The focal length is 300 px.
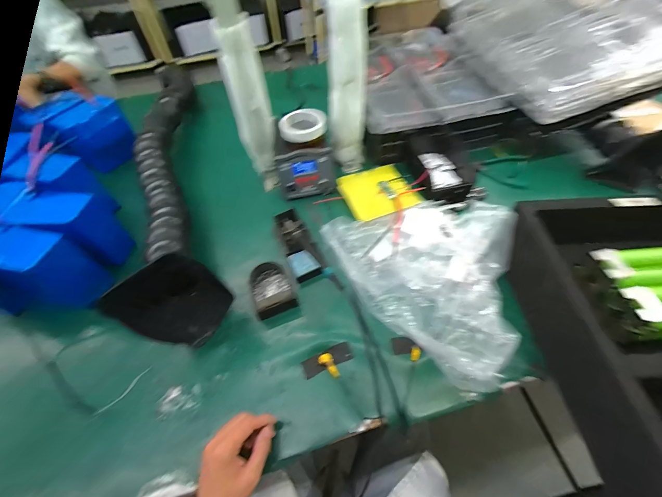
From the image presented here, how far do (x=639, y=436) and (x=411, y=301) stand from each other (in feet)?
0.926

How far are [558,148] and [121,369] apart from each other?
1.058 meters

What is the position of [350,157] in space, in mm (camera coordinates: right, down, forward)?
(51, -231, 752)

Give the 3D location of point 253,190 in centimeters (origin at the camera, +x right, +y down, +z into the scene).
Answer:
(-35.8, -27.0, 137.5)

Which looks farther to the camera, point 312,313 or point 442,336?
point 312,313

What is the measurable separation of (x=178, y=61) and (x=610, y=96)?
2.370 meters

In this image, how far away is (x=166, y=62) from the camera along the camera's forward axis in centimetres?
191.0

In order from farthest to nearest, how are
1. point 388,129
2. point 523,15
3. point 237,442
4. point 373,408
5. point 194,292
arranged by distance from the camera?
1. point 523,15
2. point 388,129
3. point 194,292
4. point 373,408
5. point 237,442

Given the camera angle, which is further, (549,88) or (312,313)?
(549,88)

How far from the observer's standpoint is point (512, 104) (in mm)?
715

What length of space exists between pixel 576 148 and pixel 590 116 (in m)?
0.073

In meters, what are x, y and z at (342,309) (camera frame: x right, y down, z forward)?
(0.022, 0.115, 0.556)

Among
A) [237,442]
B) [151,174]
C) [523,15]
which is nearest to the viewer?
[237,442]

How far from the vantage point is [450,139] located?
0.752 m

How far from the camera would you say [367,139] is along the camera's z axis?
2.381 feet

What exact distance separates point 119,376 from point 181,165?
66.0cm

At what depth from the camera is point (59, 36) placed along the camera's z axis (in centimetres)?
91.3

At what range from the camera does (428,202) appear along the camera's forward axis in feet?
2.171

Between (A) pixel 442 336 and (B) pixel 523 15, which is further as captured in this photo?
(B) pixel 523 15

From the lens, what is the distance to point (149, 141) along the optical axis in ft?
2.143

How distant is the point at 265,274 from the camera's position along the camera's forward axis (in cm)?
59.4

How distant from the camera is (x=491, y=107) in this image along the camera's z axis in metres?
0.720

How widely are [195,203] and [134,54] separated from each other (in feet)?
4.410
